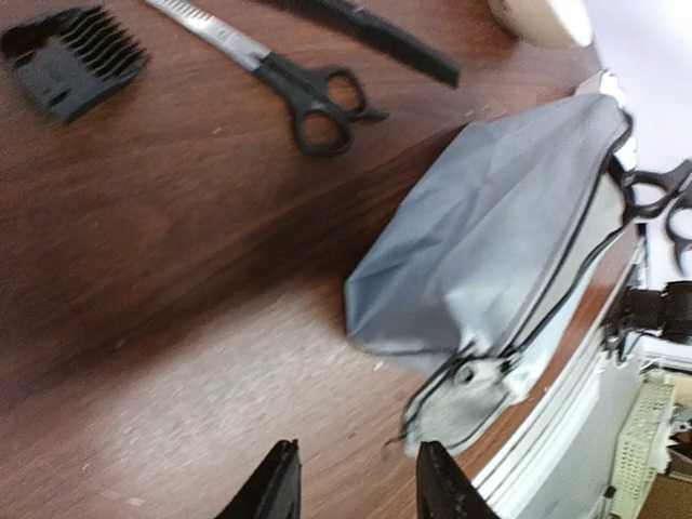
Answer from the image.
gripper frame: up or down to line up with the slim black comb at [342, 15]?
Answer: Up
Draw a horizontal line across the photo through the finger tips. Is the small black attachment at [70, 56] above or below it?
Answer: Above
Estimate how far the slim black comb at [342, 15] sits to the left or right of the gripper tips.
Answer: 0.4 inches to the left
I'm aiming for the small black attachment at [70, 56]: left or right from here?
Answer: Left
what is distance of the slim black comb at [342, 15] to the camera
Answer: 6.7 inches
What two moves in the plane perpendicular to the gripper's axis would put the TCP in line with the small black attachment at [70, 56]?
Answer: 4.5 inches to the left / 4.9 inches up
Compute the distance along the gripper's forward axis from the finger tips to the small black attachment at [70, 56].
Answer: 2.3 inches
